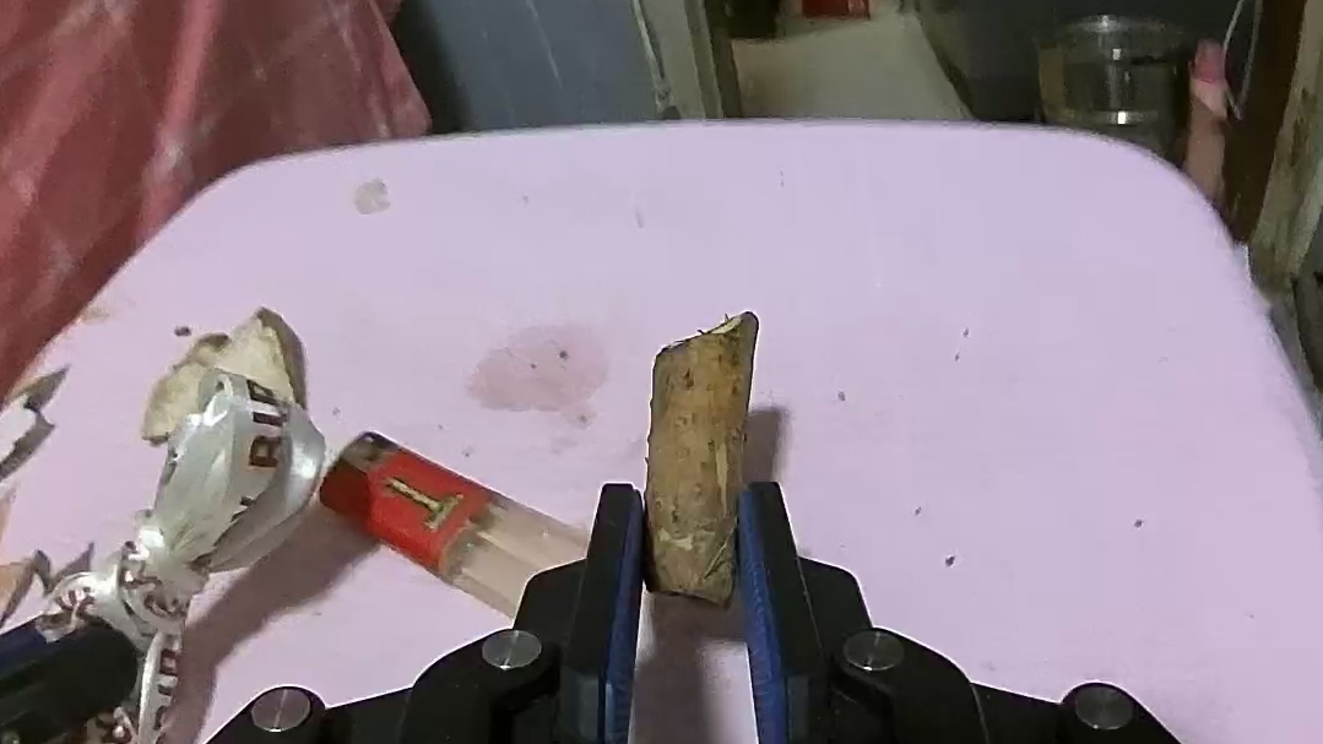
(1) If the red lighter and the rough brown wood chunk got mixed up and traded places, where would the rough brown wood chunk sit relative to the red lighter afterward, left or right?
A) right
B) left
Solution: B
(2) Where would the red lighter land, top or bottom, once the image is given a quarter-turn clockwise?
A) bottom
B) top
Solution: B
